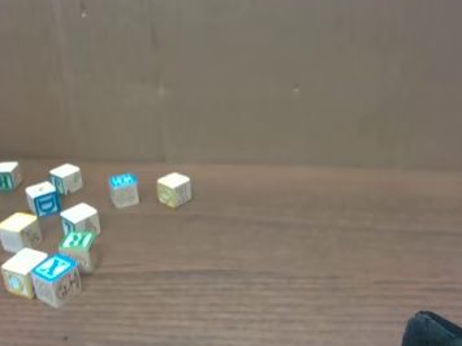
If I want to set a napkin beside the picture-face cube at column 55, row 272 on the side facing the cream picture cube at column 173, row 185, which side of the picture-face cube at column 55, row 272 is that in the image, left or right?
right
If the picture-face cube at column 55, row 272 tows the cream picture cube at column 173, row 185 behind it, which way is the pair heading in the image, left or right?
left
